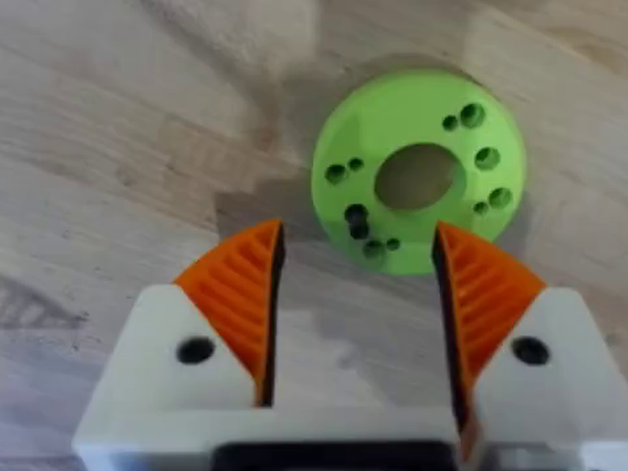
Question: What's the camera's distance to pixel (419, 187) (metres)? Roughly is fine.
Answer: 0.22

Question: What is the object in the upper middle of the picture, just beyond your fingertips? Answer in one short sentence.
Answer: It is a bright green ring-shaped disc with a large central opening and several small holes.

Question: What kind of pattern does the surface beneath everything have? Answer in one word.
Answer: Woodgrain

Question: What distance is the bright green disc near (418, 170) from the camera at (metres)? Roughly is fine.
Answer: 0.21

Question: Identify the one closer to the camera: pixel (342, 99) or pixel (78, 245).
Answer: pixel (342, 99)

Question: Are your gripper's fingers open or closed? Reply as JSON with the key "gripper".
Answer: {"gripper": "open"}

Question: Relative to the camera, is pixel (427, 32) farther off than pixel (0, 195)?
Answer: no

